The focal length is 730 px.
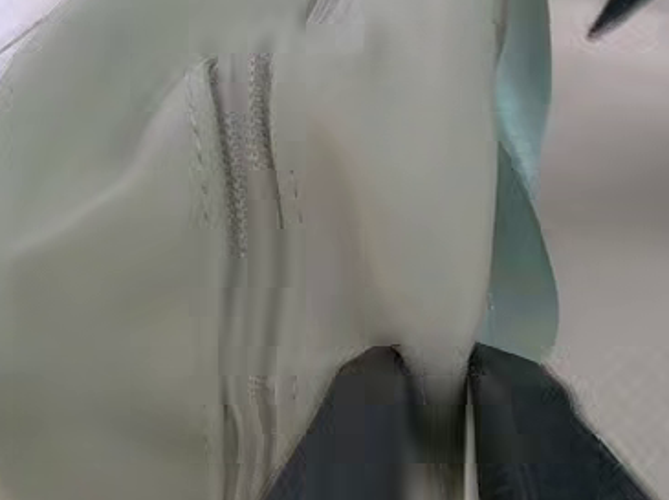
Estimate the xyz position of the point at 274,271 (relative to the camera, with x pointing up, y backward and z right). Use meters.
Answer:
(-0.003, -0.106, -0.009)

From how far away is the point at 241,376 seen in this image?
11.0 centimetres

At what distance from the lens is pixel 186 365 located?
0.369 feet

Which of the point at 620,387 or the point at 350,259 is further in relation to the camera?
the point at 620,387

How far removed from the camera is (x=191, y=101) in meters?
0.108

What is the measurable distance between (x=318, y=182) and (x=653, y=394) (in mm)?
199

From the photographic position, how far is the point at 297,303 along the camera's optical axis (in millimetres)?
105

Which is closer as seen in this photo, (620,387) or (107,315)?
(107,315)

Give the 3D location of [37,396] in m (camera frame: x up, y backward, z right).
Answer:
(-0.022, -0.108, -0.044)

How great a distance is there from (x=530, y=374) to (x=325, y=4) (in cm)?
7.2

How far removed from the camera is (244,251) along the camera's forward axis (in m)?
0.107

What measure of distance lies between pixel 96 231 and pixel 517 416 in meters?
0.069

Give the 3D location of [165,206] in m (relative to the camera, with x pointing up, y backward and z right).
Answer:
(0.006, -0.109, -0.025)

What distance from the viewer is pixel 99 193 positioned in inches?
4.42

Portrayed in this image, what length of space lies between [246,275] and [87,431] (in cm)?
3.5

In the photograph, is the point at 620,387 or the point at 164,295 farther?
the point at 620,387

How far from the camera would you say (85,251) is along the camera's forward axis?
0.112m

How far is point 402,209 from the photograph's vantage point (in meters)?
0.095

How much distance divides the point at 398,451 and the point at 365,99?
0.052 m

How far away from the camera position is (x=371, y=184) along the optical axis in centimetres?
9.7
